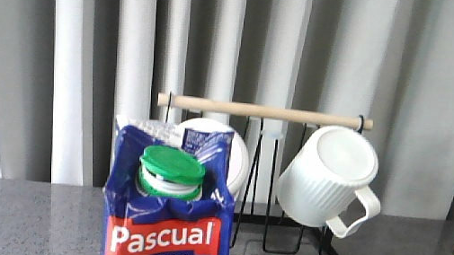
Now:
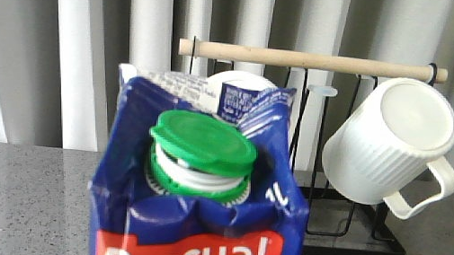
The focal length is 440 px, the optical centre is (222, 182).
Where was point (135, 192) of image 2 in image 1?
[130, 194]
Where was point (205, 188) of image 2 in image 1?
[173, 192]
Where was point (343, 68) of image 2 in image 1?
[290, 118]
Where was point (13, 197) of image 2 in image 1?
[9, 224]
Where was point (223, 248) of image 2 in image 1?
[185, 229]
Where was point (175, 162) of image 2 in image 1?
[155, 176]
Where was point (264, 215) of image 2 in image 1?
[209, 207]
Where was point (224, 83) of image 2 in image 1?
[186, 128]
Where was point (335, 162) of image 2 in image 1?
[285, 192]
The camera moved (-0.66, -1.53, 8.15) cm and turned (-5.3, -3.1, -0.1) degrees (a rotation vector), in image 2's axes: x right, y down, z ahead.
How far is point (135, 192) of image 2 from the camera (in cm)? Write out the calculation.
Same point in image 1: (130, 194)
Lens distortion: small
Without the rotation = (130, 194) rotated by (5.3, 3.1, 0.1) degrees = (154, 153)
Disparity in y = 153 - 192 = -39 px
Pixels from centre = 153 - 182 = -29 px
Depth = (focal length × move down - pixels from centre × move ahead) / disparity = (440 × (-1.53) - (-29) × 8.15) / (-39) = (-673.2 - (-236.35)) / (-39) = -436.85 / (-39) = 11.2 cm
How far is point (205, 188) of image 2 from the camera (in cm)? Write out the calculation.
Same point in image 1: (173, 192)
Lens distortion: small
Without the rotation = (173, 192) rotated by (5.3, 3.1, 0.1) degrees = (197, 151)
Disparity in y = 151 - 188 = -37 px
Pixels from centre = 151 - 182 = -31 px
Depth = (focal length × move down - pixels from centre × move ahead) / disparity = (440 × (-1.53) - (-31) × 8.15) / (-37) = (-673.2 - (-252.65)) / (-37) = -420.55 / (-37) = 11.4 cm
